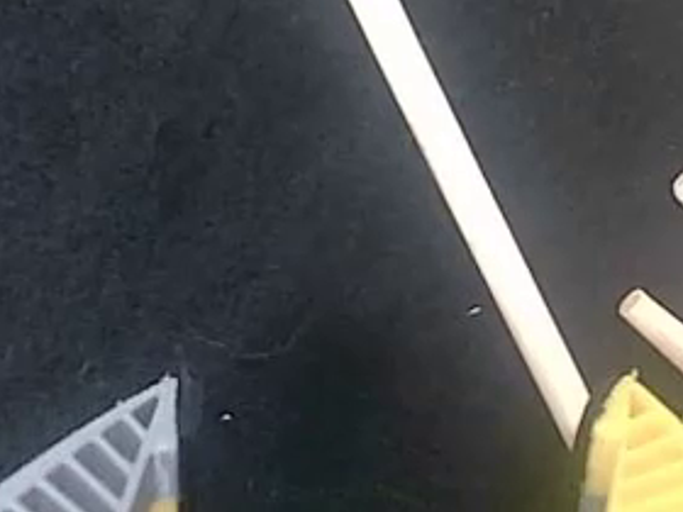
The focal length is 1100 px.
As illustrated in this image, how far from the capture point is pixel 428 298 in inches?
5.77

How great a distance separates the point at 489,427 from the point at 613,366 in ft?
0.061

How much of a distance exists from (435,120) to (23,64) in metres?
0.054

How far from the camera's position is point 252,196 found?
0.144m

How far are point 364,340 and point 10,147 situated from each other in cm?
5.2

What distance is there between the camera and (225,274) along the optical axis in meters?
0.145

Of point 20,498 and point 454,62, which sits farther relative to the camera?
point 454,62

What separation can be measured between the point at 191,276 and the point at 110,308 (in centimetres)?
1.1

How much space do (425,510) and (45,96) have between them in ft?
0.244

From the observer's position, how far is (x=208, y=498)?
14.6cm

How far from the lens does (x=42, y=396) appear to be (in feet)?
0.474

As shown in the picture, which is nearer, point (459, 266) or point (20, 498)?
point (20, 498)

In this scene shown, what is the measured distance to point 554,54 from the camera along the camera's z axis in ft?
0.478

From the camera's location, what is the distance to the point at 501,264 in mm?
147

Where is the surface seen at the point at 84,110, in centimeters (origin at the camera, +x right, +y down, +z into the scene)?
(-3.3, -1.9, 14.2)

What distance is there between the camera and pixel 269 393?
0.146 metres

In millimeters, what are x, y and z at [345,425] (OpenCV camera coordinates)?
(0, 23, 147)

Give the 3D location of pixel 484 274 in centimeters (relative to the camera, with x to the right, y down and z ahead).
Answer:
(1.9, 0.2, 14.7)

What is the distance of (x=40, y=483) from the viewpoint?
10.1 centimetres

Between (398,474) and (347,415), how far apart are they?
0.011 meters

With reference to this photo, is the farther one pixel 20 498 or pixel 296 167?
pixel 296 167
